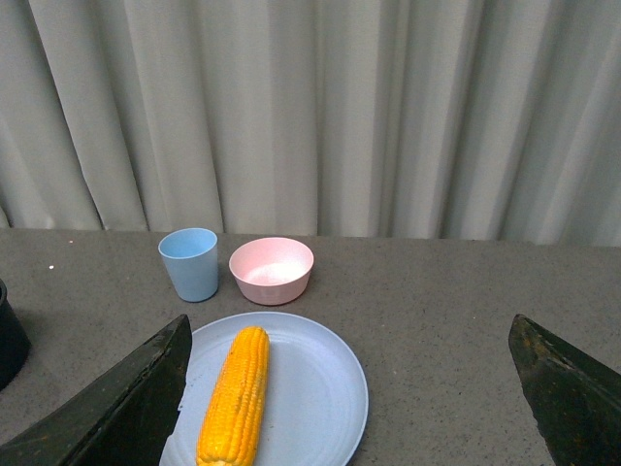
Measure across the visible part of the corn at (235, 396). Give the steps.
Physical span ≈ 4.8 cm
Edges: (213, 393), (264, 401)
Span in pixels = √((264 - 213)² + (401 - 393)²) = 52 px
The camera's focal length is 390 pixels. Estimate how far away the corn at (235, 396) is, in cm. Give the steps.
Distance from the camera = focal length × physical span / span in pixels = 390 × 4.8 / 52 = 36.0 cm
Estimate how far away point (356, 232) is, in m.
0.705
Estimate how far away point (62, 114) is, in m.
0.618
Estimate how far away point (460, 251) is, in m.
0.655
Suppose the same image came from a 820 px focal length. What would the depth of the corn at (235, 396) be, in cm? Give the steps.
Distance from the camera = focal length × physical span / span in pixels = 820 × 4.8 / 52 = 75.7 cm
